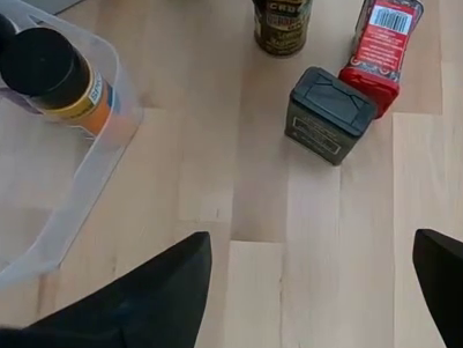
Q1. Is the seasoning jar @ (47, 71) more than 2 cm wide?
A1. yes

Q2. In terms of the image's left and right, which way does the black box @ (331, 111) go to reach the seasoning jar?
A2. left

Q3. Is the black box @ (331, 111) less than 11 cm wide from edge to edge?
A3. yes

